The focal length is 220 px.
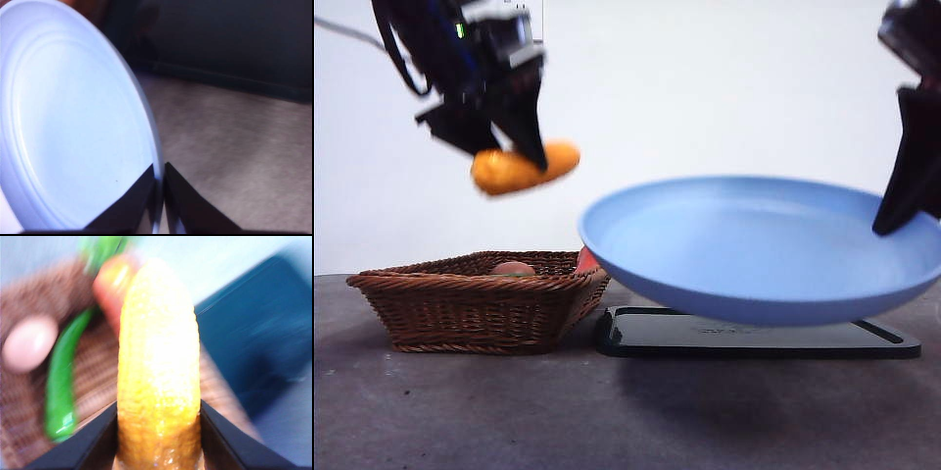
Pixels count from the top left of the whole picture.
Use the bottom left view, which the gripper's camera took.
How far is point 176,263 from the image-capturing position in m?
0.335

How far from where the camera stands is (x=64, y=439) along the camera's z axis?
22.3cm

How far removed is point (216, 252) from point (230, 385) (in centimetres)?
20.8

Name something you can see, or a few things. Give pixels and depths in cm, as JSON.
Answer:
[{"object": "corn", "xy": [159, 372], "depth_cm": 9.1}]

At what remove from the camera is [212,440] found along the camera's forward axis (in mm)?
93

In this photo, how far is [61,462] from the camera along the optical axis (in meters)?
0.070

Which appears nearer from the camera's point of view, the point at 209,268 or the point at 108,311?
the point at 108,311

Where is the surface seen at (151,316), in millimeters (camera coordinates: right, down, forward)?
(-4, -16, 98)

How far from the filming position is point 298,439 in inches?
11.59

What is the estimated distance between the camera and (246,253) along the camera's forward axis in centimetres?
35.5

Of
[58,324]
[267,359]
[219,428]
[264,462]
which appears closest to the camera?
[264,462]

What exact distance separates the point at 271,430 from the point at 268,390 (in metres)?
0.051

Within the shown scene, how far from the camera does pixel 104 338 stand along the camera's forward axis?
0.922ft

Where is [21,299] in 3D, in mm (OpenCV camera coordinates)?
(-144, -57, 232)

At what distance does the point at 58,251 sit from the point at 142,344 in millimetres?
292

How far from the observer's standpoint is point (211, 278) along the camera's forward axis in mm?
337

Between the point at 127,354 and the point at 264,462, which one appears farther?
the point at 127,354

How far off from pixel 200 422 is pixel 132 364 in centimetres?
4.6
